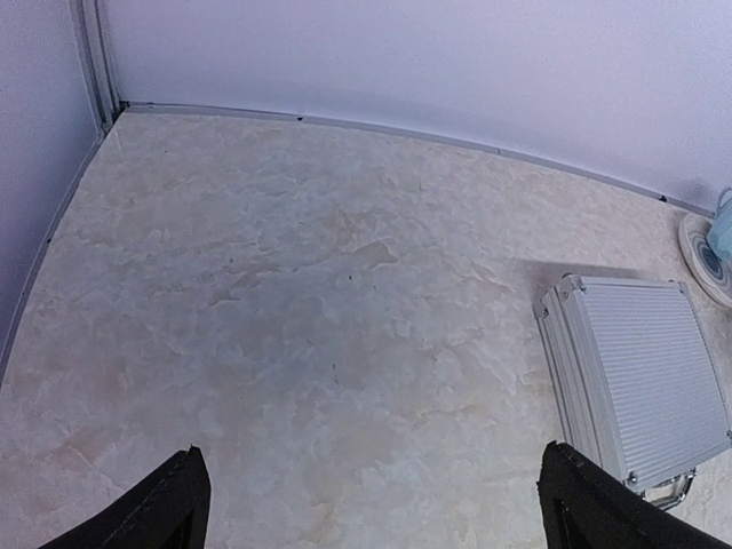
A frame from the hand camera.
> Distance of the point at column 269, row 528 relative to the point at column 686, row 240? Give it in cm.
around 68.2 cm
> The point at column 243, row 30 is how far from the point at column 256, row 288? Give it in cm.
around 30.1 cm
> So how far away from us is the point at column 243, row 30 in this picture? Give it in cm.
around 39.1 cm
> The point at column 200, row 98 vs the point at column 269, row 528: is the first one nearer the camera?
no
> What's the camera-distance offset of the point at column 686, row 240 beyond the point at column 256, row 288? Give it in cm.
around 16.5 cm
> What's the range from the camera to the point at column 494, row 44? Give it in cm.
around 41.2 cm
